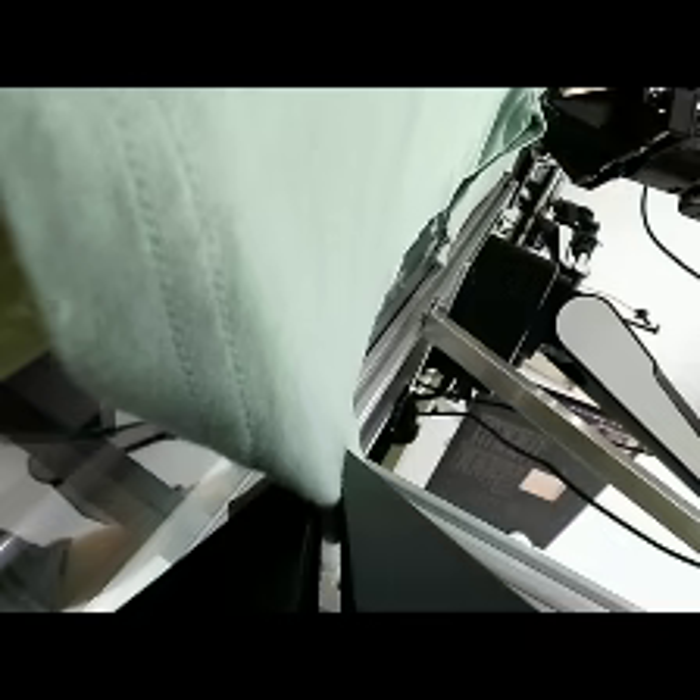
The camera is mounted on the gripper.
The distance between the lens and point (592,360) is 65.1 centimetres.
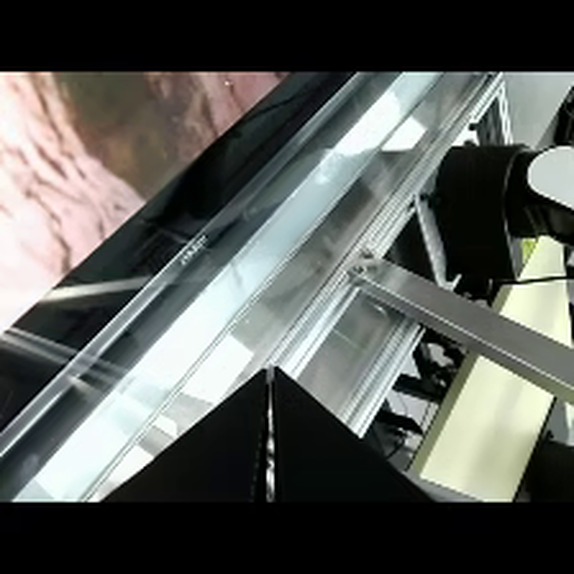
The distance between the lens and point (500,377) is 79.0 centimetres.
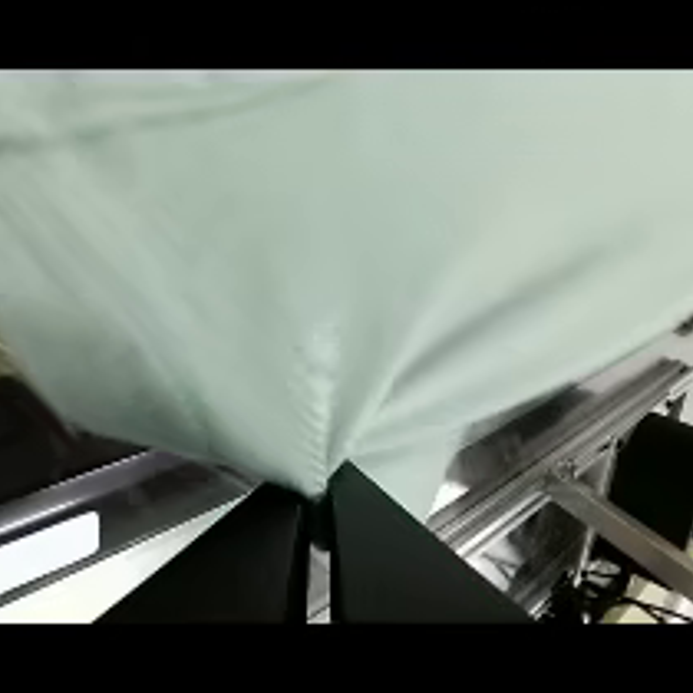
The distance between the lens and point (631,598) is 77.1 centimetres.
